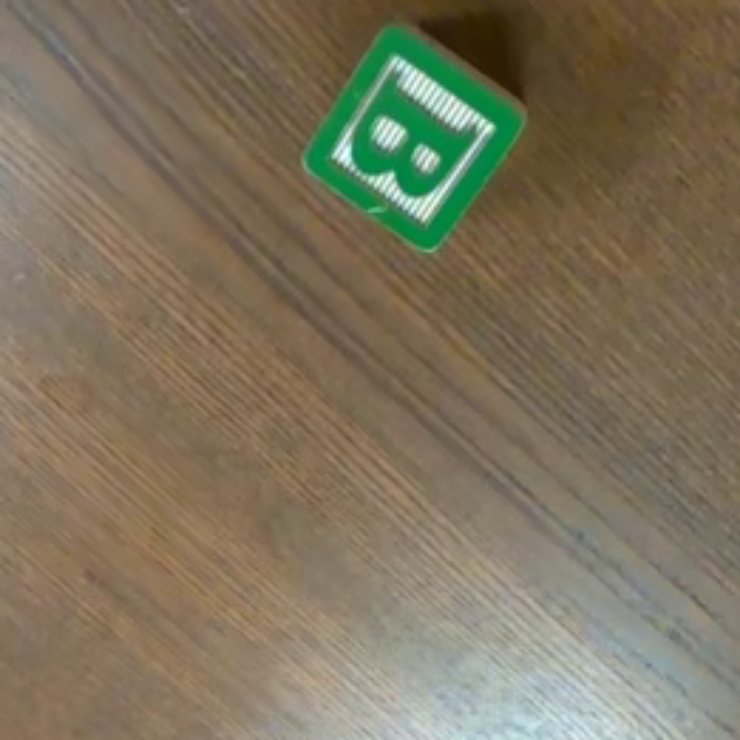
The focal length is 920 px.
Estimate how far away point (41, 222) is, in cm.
21.2
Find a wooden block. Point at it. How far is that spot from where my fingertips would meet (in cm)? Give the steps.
Where the fingertips would meet: at (387, 707), depth ~ 9.5 cm
Wooden block: at (423, 126), depth ~ 16.3 cm
Ahead = object depth - fingertip depth = 16.3 - 9.5 = 6.8 cm
Right of the fingertips ~ 0.6 cm
Down from the fingertips ~ -7.9 cm
Distance = sqrt(ahead**2 + right**2 + down**2) = sqrt(6.8**2 + 0.6**2 + (-7.9)**2) = 10.4 cm
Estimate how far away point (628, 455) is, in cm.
21.2
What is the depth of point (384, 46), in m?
0.160
